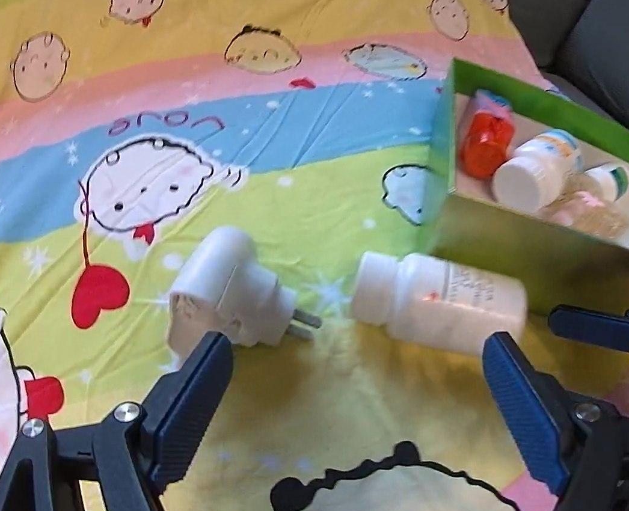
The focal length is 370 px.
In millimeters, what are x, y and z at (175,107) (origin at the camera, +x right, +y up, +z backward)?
(-134, 136, -311)

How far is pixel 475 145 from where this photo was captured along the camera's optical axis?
0.252 meters

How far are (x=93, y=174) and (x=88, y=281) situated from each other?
0.324ft

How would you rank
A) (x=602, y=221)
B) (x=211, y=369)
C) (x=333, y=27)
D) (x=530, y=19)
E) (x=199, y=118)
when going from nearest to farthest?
(x=211, y=369)
(x=602, y=221)
(x=199, y=118)
(x=333, y=27)
(x=530, y=19)

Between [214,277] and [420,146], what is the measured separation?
226 millimetres

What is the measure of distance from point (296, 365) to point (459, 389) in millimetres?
84

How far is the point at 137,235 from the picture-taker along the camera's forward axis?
21.5 cm

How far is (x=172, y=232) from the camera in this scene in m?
0.219

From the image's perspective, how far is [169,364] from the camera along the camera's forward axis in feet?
0.557

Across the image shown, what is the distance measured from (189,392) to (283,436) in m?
0.082

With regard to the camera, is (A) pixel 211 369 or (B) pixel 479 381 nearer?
(A) pixel 211 369

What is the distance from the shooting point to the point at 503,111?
26.1cm

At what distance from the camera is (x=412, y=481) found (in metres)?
0.140

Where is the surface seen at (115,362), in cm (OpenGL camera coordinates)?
(-10.5, -5.6, -16.7)

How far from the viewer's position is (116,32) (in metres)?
0.329

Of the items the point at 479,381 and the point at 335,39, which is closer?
the point at 479,381

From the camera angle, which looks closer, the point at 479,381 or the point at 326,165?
the point at 479,381

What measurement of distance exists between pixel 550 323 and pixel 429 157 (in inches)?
6.57

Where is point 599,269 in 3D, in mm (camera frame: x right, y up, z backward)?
(154, -9, -157)

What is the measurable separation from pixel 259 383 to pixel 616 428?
14.8cm

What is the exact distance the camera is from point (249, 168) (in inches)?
10.42

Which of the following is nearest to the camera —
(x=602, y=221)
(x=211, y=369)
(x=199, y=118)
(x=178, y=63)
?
(x=211, y=369)

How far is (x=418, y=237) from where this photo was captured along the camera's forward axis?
0.230 metres
